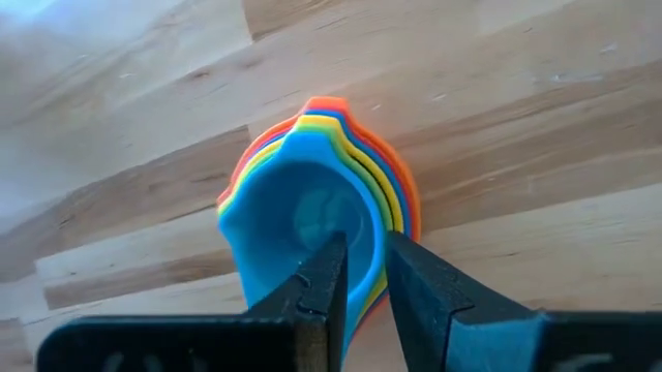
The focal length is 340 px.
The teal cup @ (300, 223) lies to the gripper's left.
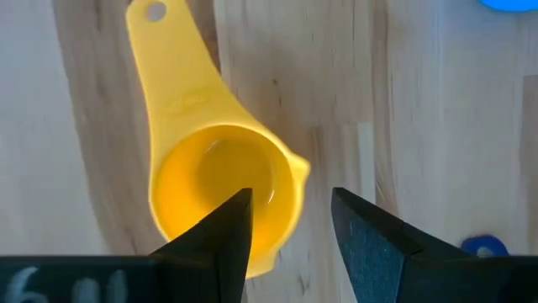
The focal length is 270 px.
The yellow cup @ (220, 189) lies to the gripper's left.
